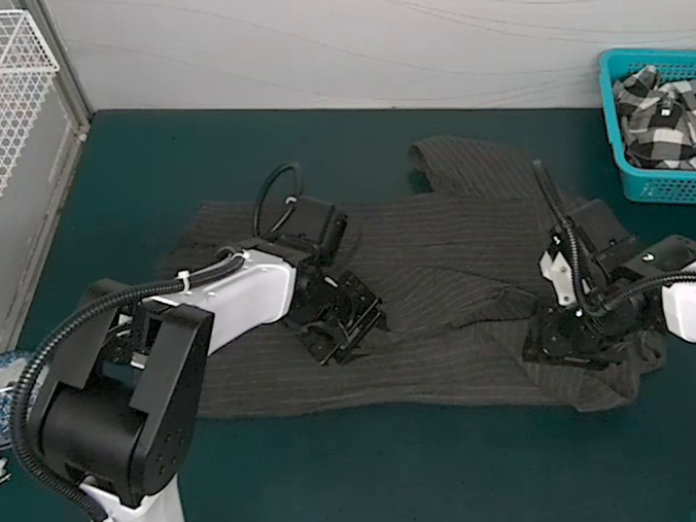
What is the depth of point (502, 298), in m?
0.972
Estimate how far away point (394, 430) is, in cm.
89.9
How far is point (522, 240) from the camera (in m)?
1.064
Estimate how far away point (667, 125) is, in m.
1.096
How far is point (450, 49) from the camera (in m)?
1.188
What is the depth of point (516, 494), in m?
0.864
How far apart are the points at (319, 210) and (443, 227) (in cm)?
30.9
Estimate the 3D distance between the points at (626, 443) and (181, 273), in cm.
59.1
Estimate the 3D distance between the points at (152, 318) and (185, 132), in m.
0.735
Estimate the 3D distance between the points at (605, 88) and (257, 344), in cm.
62.9
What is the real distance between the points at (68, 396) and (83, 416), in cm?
1.8
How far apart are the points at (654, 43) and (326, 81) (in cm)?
52.6
